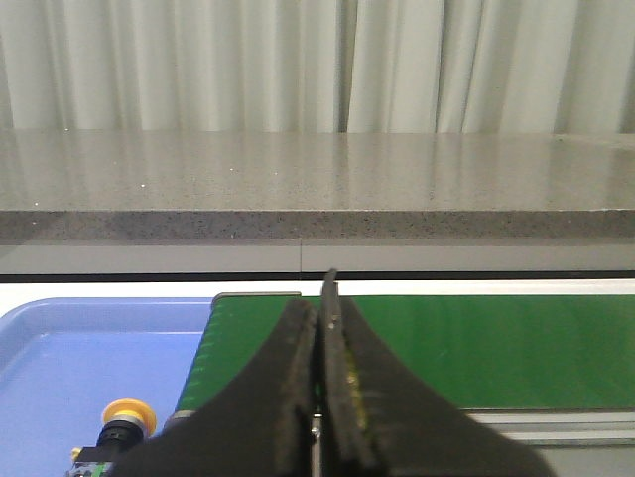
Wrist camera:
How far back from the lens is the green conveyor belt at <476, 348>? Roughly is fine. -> About 37 cm
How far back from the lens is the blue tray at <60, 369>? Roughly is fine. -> About 45 cm
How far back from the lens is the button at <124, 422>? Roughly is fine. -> About 34 cm
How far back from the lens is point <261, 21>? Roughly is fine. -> About 110 cm
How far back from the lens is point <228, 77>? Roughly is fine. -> About 114 cm
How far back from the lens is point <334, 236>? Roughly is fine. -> About 61 cm
